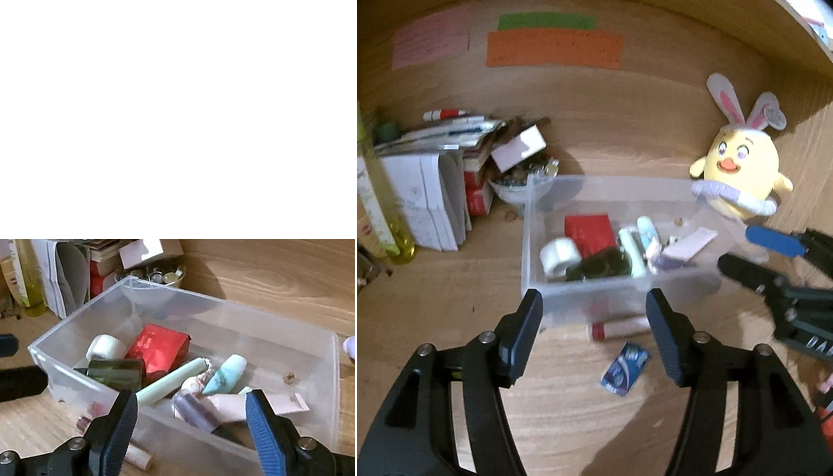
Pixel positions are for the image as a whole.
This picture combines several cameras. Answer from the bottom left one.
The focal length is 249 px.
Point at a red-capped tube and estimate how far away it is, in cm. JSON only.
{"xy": [138, 455], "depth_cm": 18.7}
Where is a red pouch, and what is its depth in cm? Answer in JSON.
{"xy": [160, 349], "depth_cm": 27.4}
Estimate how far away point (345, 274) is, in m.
0.297
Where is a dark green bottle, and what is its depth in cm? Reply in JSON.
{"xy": [114, 373], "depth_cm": 21.6}
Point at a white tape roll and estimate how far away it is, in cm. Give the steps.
Pixel: (106, 347)
Opposite edges: (87, 349), (125, 345)
Size in pixels = √((125 - 87)² + (349 - 345)²) = 38 px
Actual size ≈ 4.0 cm
Distance from the camera = focal length · actual size / size in pixels = 249 · 4.0 / 38 = 26.2 cm
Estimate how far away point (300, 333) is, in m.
0.243
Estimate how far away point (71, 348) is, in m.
0.237
